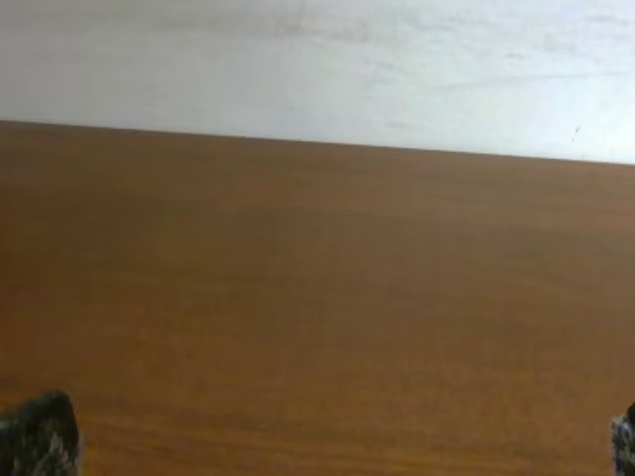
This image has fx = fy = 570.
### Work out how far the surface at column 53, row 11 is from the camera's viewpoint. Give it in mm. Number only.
619

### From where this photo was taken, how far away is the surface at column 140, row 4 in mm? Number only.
595

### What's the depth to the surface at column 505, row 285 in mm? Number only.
403

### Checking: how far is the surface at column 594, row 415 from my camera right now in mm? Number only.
302

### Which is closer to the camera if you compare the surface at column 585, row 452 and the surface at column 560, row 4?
surface at column 585, row 452

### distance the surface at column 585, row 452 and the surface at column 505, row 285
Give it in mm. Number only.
142

